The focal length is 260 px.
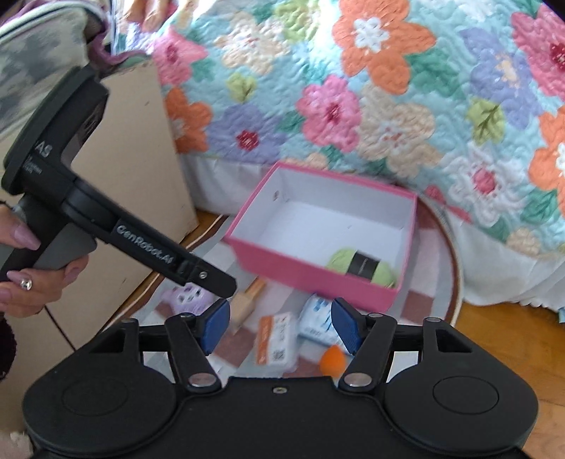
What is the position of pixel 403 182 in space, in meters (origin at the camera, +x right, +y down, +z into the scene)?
(0.235, -0.118, 0.450)

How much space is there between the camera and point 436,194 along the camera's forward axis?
0.396m

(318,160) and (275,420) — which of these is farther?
(318,160)

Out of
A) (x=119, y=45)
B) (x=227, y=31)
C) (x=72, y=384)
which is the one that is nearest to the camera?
(x=72, y=384)

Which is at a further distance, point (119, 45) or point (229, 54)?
point (119, 45)

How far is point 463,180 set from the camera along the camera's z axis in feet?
1.077

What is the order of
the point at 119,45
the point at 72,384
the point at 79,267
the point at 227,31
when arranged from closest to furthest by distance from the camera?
the point at 72,384, the point at 79,267, the point at 227,31, the point at 119,45

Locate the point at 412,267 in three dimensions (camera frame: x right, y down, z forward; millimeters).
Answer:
(268, 46, 481)

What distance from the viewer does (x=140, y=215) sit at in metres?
0.450

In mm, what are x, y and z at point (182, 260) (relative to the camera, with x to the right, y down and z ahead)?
(-57, 9, 147)

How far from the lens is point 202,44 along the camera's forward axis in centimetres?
41.6

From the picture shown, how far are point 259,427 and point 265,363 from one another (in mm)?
334

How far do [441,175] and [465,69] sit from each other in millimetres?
178

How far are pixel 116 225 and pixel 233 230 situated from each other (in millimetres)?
332

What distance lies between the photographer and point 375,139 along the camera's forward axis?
0.406 metres

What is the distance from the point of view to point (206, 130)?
0.506m

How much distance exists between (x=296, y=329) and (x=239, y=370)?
111 mm

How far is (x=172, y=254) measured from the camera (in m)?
0.142

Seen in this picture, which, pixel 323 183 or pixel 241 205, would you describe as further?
pixel 241 205

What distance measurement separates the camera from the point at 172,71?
429 mm

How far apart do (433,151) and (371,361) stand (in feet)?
1.262

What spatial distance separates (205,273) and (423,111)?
0.357 meters

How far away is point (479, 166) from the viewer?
29.1 centimetres
